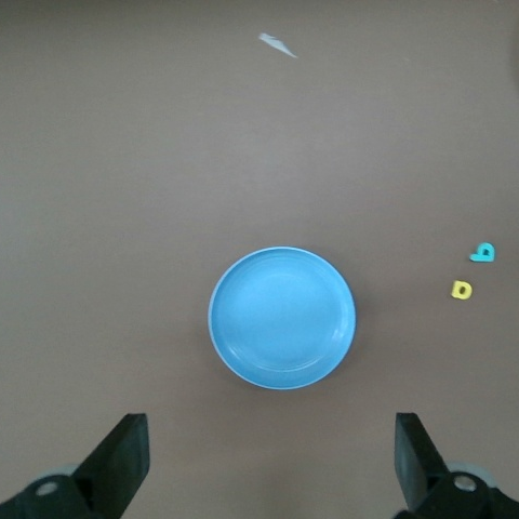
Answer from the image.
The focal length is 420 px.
The gap between the jaw tips and the blue plate at column 280, row 318 is about 42.0 cm.
